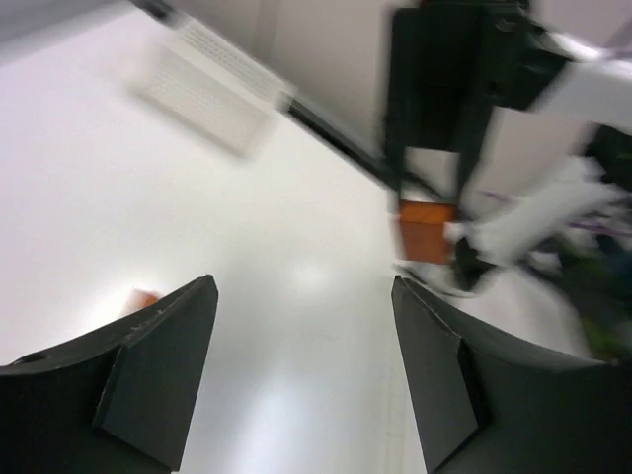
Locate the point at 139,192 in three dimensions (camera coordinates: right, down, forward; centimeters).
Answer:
(-23.2, -5.9, 49.7)

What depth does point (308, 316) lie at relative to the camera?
0.55 meters

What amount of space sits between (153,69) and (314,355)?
0.50m

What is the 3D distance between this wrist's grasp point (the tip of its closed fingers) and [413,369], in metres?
0.05

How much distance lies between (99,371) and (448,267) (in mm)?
668

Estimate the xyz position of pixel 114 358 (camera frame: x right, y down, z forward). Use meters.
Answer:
(-0.042, 0.025, 0.078)

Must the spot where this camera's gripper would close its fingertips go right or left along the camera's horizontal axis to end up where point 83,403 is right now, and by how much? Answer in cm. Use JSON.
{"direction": "left", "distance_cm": 3.5}

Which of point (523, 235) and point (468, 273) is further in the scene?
point (468, 273)

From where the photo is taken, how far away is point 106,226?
0.45 metres

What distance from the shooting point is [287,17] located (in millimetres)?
904

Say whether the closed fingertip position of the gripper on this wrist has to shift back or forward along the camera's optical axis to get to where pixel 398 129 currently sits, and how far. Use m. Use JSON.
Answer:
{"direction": "forward", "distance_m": 0.104}

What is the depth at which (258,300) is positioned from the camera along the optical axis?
20.16 inches

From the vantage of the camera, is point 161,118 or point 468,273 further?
point 468,273

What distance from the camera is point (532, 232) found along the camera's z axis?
56.4cm

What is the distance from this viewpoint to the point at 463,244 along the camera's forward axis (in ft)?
2.13

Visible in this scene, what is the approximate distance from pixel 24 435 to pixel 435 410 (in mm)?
86

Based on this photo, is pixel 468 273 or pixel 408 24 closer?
pixel 408 24

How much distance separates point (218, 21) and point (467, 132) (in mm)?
910

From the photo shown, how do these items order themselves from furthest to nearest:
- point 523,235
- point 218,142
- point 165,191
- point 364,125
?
point 364,125 → point 218,142 → point 523,235 → point 165,191

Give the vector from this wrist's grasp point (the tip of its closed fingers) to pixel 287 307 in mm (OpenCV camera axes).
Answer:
(-37, 78, 384)

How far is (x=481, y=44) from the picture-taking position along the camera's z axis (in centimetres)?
22.9

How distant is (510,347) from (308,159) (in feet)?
2.26

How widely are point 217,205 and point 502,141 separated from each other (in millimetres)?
744

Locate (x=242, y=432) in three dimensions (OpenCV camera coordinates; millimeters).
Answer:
(-83, 209, 413)

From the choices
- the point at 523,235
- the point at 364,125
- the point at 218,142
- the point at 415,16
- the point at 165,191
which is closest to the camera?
the point at 415,16

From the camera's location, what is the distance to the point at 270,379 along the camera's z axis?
0.46m

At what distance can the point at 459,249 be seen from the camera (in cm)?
65.9
